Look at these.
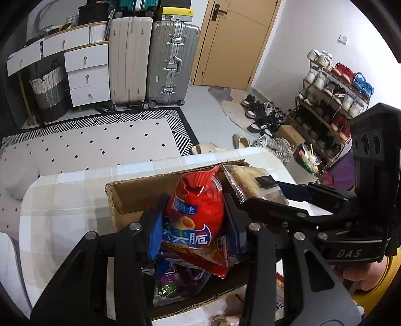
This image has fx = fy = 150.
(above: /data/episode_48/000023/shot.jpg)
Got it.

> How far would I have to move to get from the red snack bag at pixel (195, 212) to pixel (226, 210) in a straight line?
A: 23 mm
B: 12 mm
A
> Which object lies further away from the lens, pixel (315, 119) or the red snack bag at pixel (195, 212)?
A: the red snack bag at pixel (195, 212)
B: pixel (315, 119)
B
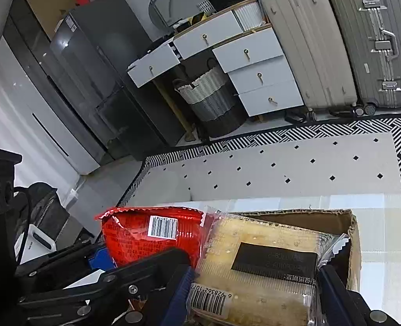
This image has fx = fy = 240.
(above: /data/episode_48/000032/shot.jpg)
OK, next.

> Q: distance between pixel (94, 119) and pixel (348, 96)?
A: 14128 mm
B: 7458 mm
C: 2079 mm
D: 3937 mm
C
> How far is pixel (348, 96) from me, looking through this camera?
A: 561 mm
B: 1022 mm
B
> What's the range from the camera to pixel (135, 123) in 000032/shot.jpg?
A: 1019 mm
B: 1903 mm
B
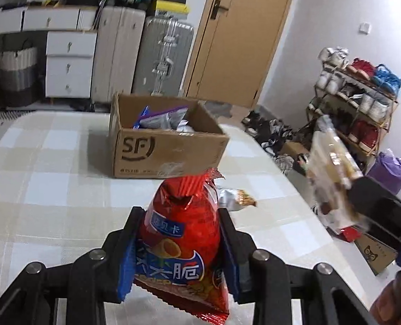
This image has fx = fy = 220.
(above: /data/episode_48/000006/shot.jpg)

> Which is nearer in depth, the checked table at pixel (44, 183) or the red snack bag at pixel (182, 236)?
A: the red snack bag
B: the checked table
A
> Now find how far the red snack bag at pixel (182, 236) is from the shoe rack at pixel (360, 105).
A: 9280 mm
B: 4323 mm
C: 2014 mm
C
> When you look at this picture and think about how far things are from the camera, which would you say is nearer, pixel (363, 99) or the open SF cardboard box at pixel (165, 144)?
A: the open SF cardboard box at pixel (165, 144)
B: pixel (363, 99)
A
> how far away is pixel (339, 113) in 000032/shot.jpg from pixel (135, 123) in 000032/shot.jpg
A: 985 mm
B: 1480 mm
B
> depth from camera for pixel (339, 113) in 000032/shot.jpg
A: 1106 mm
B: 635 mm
A
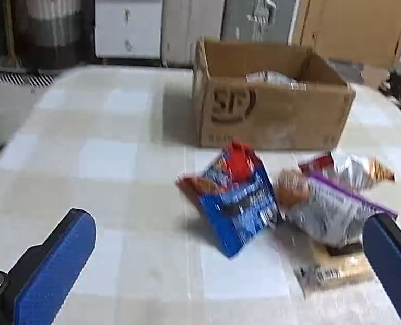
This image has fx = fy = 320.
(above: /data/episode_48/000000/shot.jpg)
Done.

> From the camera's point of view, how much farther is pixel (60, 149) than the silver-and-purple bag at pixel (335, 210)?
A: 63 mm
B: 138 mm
B
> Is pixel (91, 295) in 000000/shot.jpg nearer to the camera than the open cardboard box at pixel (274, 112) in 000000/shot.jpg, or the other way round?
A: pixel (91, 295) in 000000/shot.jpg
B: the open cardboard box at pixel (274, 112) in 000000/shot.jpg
A
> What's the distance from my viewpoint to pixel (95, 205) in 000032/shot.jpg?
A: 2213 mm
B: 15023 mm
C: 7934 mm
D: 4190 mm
A
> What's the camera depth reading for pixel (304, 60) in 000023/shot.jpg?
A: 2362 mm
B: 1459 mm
B
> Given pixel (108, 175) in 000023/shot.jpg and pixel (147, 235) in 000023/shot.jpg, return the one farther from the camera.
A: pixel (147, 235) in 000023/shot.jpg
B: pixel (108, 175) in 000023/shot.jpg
B
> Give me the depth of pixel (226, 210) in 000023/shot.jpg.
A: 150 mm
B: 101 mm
B
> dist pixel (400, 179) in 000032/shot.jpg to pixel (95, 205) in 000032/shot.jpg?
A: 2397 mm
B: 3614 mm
A
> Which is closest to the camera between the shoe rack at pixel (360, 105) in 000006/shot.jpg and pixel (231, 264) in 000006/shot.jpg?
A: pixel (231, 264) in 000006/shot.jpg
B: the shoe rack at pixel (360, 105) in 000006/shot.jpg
A
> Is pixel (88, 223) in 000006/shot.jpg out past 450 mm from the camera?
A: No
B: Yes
A
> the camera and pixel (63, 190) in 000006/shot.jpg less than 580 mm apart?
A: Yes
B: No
A
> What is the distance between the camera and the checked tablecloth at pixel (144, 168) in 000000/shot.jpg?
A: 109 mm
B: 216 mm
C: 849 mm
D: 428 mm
D
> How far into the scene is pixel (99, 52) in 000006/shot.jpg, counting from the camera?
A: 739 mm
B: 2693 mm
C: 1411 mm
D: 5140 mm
C
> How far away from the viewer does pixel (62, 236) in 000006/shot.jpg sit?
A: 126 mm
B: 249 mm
B
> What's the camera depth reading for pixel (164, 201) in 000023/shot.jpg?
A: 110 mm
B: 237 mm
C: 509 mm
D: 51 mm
A
